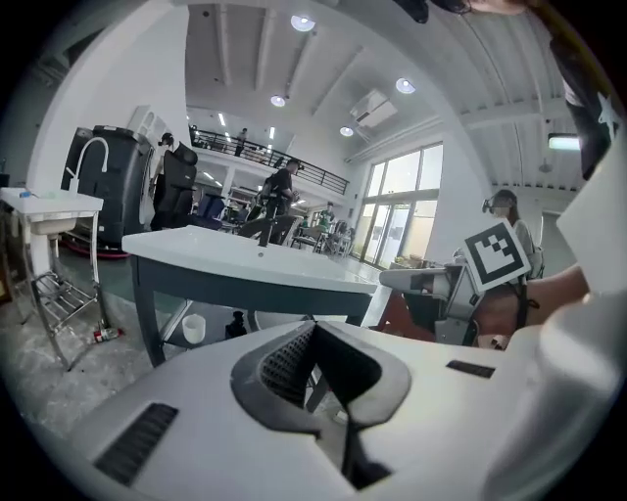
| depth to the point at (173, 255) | 0.235 m |
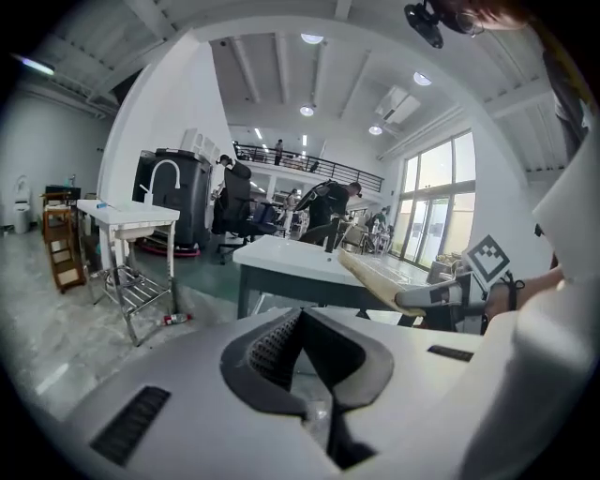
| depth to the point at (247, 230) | 1.329 m |
